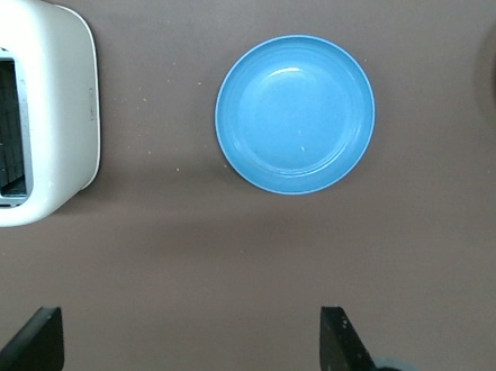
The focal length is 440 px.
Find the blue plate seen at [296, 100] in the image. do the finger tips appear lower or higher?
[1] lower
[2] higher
1

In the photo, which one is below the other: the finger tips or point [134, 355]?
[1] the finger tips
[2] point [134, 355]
2

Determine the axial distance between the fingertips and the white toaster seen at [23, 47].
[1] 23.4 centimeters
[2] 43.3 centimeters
1

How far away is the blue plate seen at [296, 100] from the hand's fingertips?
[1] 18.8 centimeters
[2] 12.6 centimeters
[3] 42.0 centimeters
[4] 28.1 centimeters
3

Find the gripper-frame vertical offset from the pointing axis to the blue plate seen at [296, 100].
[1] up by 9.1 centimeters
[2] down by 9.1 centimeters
1

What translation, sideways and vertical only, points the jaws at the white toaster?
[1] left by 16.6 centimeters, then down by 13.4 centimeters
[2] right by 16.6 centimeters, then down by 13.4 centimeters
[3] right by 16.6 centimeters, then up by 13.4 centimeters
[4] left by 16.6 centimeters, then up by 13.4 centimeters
4

